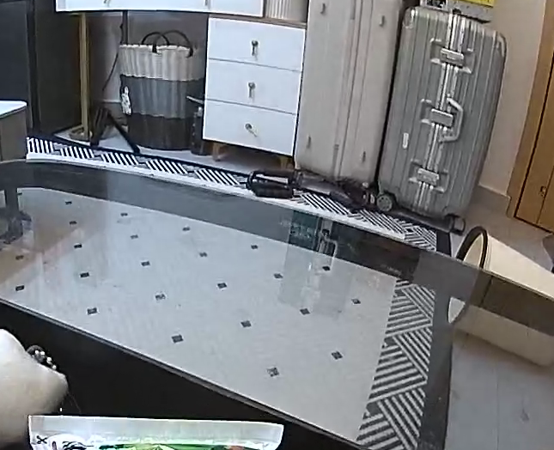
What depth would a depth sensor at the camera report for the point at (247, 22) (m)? 1.78 m from the camera.
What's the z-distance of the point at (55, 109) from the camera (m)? Maybe 2.14 m.
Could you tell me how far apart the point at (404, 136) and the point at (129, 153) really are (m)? roughly 1.04 m
